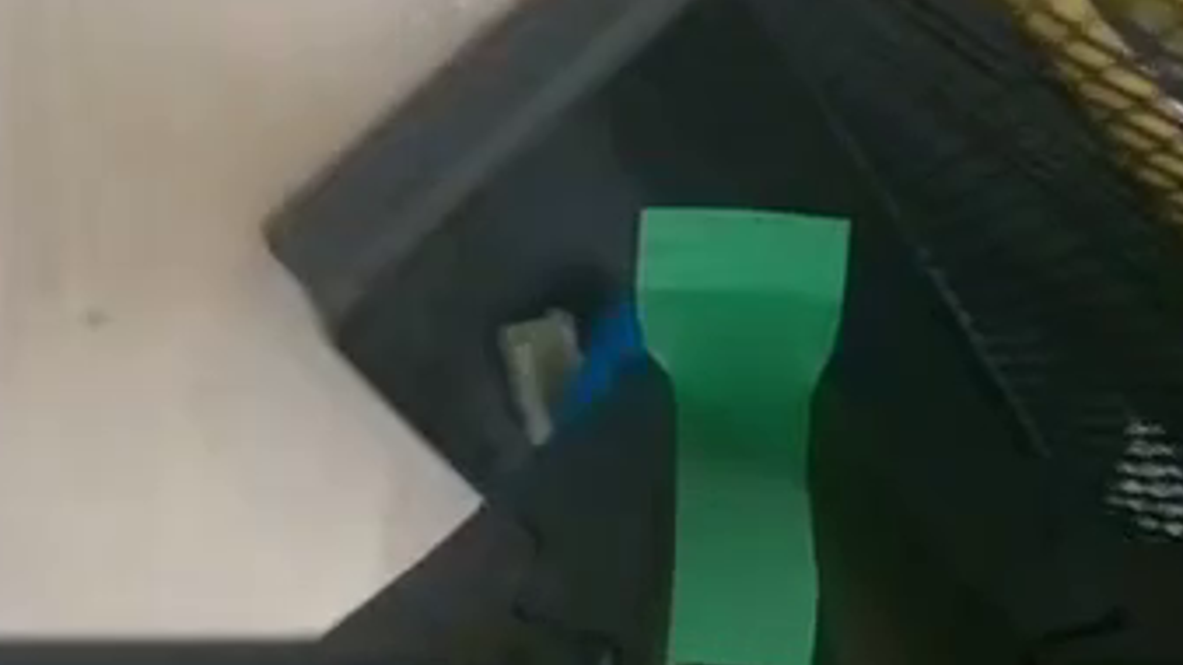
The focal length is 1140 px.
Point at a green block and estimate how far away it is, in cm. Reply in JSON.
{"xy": [740, 267], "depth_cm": 9.7}
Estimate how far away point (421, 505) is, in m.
0.153
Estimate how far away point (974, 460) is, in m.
0.085
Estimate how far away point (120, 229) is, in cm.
12.9
